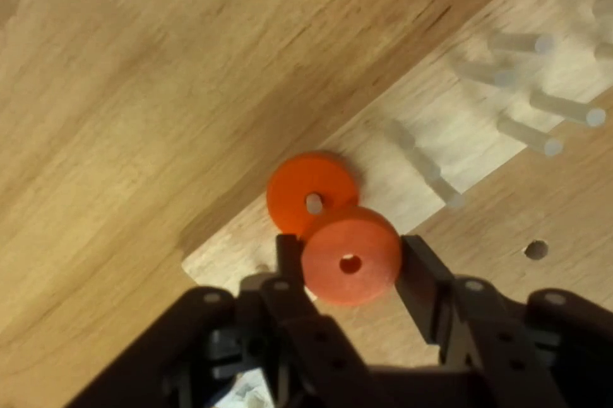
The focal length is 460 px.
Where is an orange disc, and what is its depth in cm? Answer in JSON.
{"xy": [351, 255], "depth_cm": 16.2}
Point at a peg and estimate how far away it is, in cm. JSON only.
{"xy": [581, 113], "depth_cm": 14.5}
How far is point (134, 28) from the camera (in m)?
0.184
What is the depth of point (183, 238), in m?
0.215
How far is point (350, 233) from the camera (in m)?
0.157
